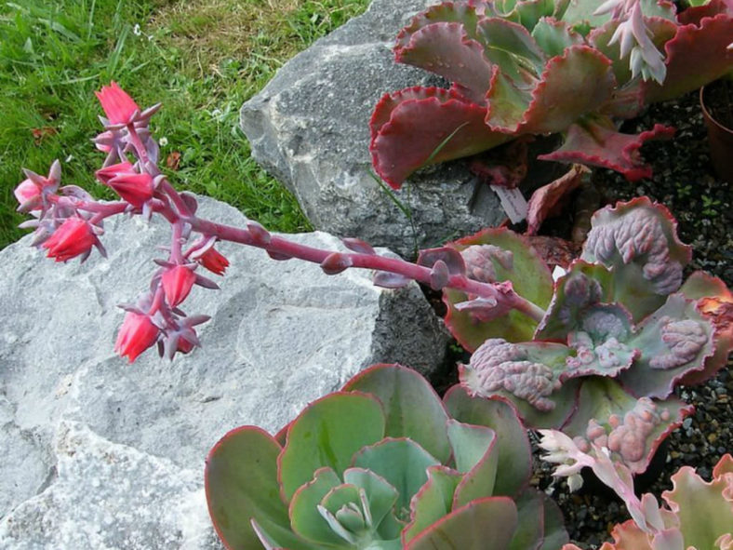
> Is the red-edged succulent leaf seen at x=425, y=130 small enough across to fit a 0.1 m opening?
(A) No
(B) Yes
B
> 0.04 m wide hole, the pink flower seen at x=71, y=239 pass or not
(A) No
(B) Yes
B
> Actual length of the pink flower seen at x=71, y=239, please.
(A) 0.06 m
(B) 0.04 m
B
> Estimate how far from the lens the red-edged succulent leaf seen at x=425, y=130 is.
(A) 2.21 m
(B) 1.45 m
B
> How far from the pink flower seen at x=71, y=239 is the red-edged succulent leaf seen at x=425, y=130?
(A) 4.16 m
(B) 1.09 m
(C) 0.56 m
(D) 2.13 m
C
